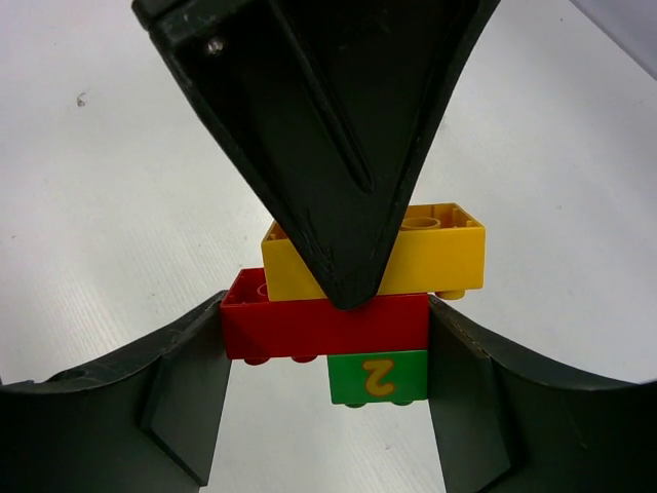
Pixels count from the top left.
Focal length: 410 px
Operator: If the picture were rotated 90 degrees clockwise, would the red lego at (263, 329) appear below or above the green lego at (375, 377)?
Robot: Above
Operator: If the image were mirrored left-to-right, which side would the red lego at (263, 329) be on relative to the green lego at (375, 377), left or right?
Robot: Right
